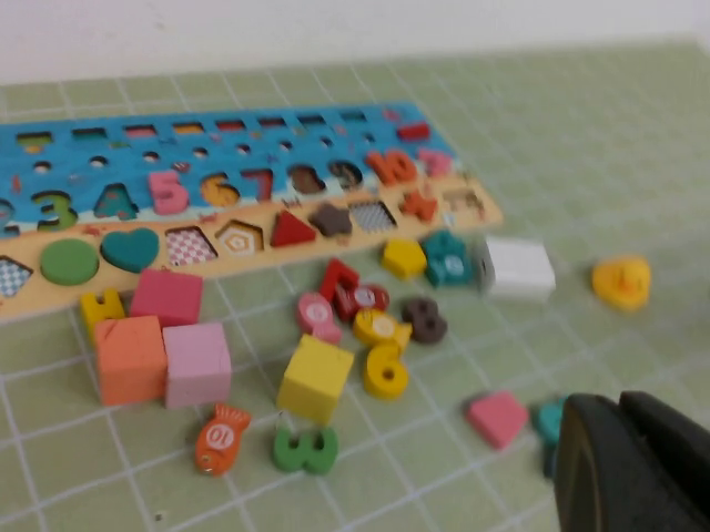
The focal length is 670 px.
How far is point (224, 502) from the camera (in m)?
0.367
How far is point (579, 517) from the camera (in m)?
0.103
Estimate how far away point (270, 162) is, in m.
0.558
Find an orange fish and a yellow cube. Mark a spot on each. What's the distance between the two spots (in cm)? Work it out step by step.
Orange fish: pixel (223, 440), depth ≈ 37.7 cm
Yellow cube: pixel (316, 378), depth ≈ 39.1 cm
Gap across the image ≈ 6.0 cm
Depth gap = 39.1 − 37.7 = 1.4 cm
Total distance = √(gap across the image² + depth gap²) = √(6.0² + 1.4²) = 6.2 cm
